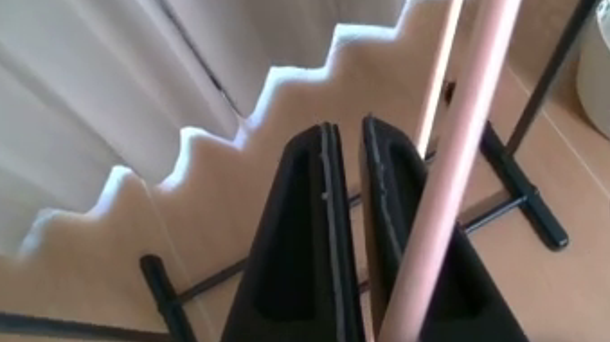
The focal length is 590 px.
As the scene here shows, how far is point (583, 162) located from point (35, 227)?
122.0cm

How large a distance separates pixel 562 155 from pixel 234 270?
2.391 feet

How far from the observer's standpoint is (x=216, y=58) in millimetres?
1062

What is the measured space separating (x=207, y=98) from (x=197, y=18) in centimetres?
21.0

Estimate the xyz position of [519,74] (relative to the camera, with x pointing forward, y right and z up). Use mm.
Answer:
(1303, 475, 214)

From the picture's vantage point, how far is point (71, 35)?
879mm

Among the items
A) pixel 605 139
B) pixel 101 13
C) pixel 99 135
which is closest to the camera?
pixel 101 13

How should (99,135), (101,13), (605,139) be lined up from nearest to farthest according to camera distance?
1. (101,13)
2. (99,135)
3. (605,139)

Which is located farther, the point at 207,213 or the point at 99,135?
the point at 207,213

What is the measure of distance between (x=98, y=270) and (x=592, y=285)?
3.391 ft

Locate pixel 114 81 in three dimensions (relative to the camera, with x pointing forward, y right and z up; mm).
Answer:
(1025, -333, 156)

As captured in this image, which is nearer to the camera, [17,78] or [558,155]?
[17,78]

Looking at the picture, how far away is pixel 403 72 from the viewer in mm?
1342

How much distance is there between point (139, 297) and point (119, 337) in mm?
366

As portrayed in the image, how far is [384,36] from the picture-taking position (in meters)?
1.376

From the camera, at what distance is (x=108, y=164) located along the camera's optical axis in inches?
51.48

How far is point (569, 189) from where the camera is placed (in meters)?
1.213

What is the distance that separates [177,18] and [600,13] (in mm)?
702

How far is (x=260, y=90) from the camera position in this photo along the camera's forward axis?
4.312ft

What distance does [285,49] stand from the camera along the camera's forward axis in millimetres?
1233

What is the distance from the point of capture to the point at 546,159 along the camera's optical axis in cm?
123.8

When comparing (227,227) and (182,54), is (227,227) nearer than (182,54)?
No

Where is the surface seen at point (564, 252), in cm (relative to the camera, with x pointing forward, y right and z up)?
(117.6, 52.0, -16.4)
